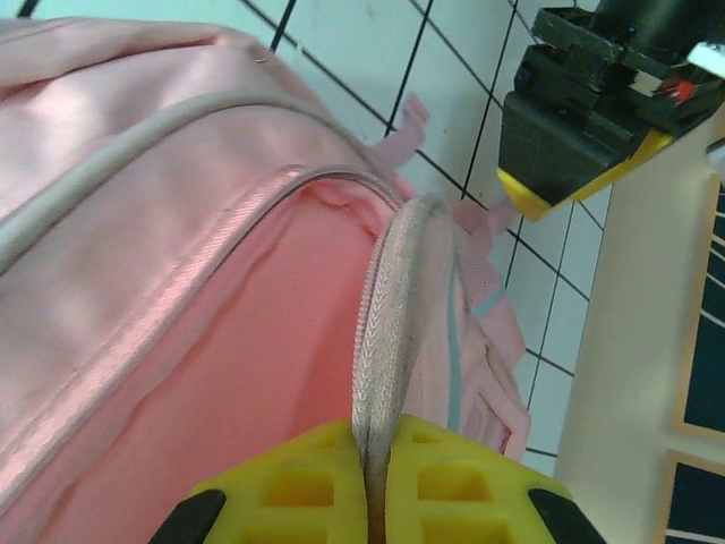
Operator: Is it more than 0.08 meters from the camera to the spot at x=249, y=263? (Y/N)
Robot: Y
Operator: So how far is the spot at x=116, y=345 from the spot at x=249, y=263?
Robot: My estimate is 0.055 meters.
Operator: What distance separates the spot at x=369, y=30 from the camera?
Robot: 0.309 meters or so.
